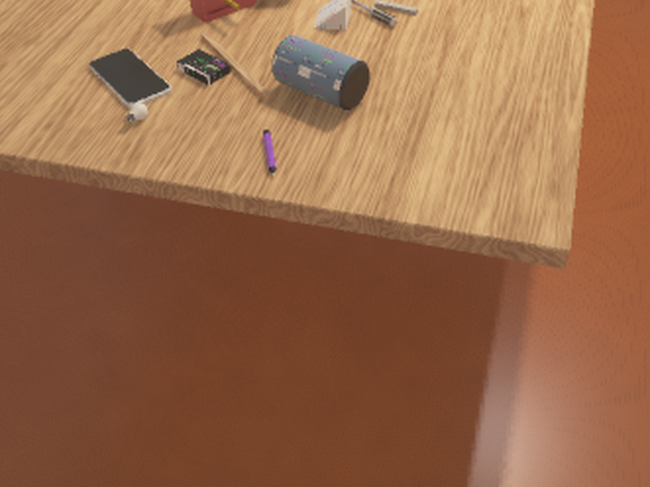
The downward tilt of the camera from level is 45°.
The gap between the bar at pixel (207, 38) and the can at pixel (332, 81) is 0.8 inches.
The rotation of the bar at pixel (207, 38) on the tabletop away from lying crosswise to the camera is 58°.
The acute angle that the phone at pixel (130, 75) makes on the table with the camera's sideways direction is 53°.
